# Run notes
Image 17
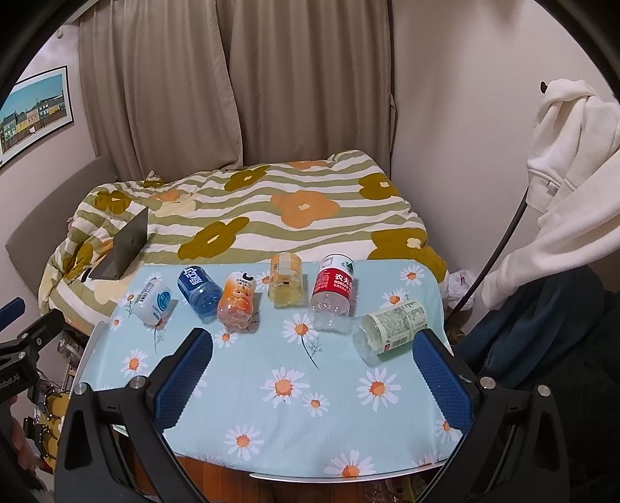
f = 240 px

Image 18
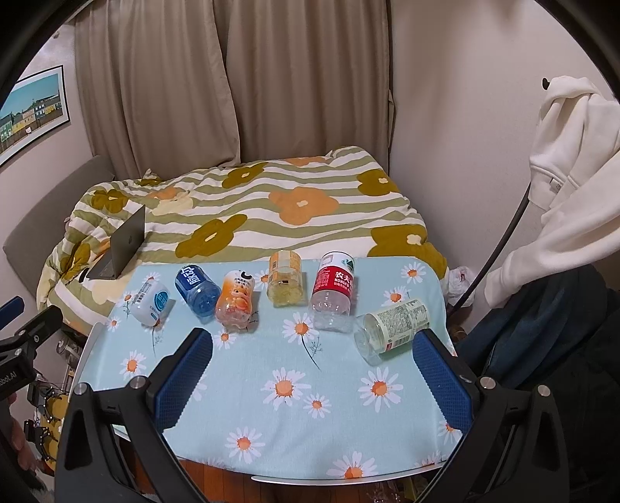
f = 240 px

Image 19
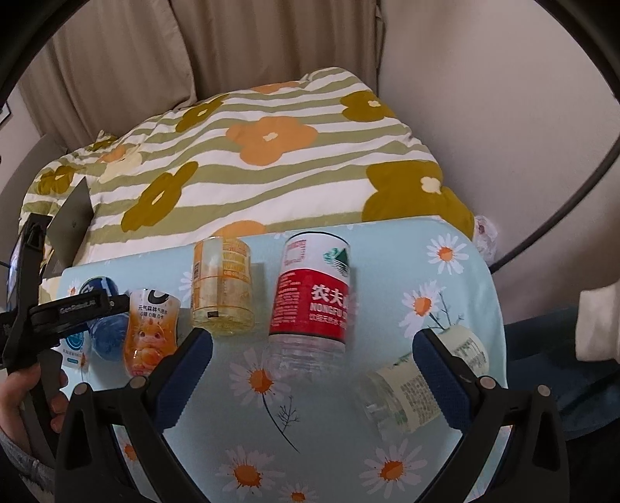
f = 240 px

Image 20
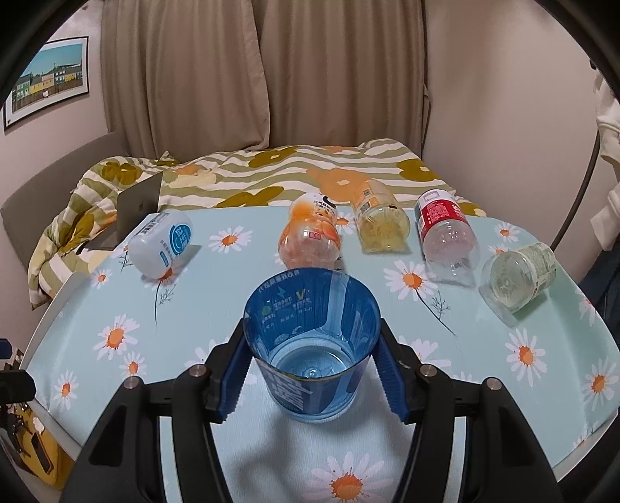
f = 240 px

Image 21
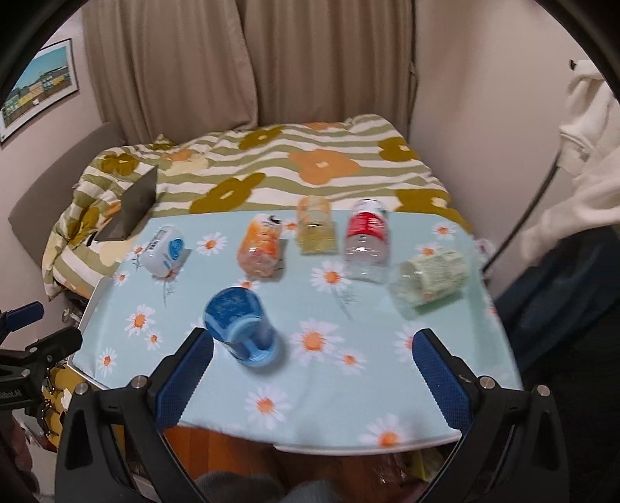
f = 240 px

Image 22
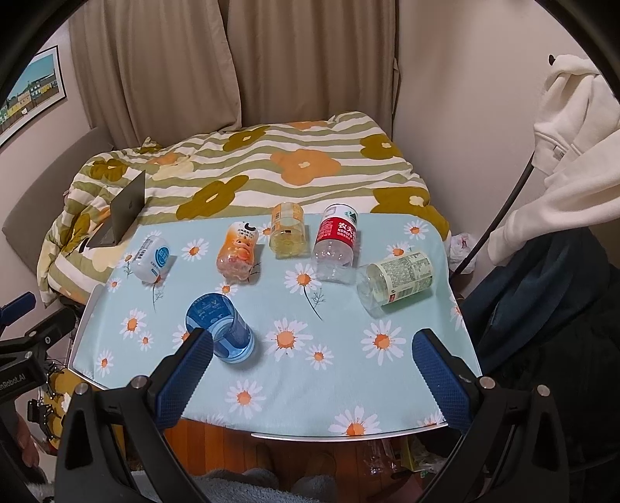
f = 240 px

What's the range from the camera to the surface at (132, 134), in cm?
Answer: Around 120.2cm.
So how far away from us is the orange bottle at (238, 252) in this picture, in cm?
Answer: Around 35.2cm.
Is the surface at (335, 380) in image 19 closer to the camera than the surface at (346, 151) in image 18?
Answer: Yes.
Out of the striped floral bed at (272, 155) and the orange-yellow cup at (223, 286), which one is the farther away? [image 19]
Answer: The striped floral bed.
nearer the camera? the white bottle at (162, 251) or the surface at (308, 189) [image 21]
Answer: The white bottle at (162, 251).
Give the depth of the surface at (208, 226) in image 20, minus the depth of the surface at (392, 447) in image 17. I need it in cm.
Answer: 10.1cm.
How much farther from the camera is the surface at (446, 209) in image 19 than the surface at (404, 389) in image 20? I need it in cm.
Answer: 30.1cm.
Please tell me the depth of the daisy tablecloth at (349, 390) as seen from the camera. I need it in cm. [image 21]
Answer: Around 25.0cm.
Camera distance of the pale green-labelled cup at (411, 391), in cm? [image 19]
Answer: Around 13.6cm.
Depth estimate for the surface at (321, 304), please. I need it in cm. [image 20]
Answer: Around 14.2cm.
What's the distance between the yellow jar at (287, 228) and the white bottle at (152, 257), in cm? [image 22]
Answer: Around 25.5cm.
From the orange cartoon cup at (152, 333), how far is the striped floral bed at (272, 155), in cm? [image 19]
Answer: Around 60.4cm.
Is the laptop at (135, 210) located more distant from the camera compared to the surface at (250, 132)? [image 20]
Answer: No.
